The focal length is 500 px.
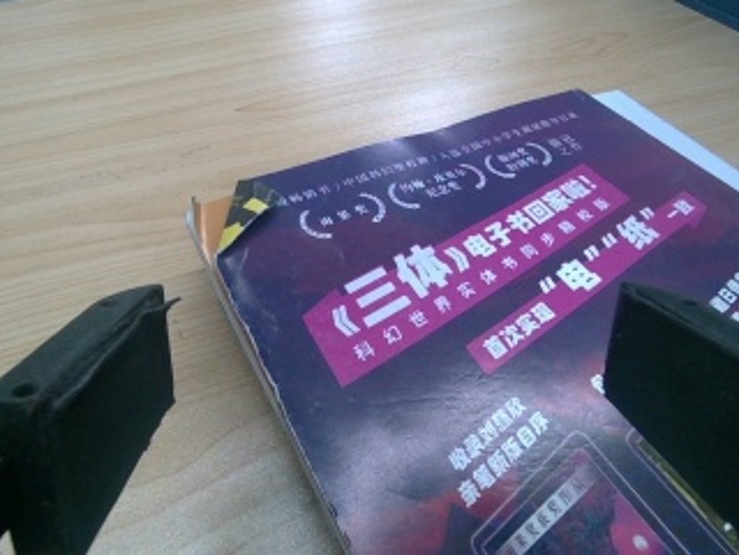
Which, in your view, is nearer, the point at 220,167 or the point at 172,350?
the point at 172,350

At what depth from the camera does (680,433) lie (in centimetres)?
8.2

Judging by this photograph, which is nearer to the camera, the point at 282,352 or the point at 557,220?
the point at 282,352

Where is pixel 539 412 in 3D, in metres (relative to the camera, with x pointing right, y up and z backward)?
(0.043, -0.034, -0.130)

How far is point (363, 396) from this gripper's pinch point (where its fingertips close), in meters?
0.026

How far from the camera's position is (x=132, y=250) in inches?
7.38

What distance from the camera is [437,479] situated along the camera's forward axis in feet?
0.381

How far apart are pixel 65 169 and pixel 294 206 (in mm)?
123

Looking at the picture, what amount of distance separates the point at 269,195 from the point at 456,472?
10.2 centimetres

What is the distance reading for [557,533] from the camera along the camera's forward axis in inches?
4.41

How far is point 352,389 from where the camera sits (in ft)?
0.419

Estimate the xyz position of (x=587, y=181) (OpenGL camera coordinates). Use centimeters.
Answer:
(8.1, 3.6, -19.2)

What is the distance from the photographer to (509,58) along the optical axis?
302 millimetres

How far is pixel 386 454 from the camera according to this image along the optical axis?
0.389 ft

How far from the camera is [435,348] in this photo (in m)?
0.139

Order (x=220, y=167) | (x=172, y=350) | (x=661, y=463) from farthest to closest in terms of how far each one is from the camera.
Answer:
(x=220, y=167)
(x=172, y=350)
(x=661, y=463)

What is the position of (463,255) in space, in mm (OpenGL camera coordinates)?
(29, 7, -162)

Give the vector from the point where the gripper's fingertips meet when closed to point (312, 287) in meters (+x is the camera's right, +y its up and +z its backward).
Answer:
(-0.018, 0.004, -0.032)

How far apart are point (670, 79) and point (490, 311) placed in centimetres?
23.4

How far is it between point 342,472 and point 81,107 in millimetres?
233

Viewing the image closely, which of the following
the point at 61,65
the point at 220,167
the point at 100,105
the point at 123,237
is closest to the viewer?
the point at 123,237

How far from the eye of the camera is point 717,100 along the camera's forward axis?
0.932 ft

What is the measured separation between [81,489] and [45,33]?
0.334m

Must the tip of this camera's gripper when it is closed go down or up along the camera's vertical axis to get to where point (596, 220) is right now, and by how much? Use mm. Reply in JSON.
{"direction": "up", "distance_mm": 27}

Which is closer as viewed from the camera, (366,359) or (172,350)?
(366,359)

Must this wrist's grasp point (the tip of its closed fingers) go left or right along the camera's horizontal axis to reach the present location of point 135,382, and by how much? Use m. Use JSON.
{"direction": "left", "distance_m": 0.038}
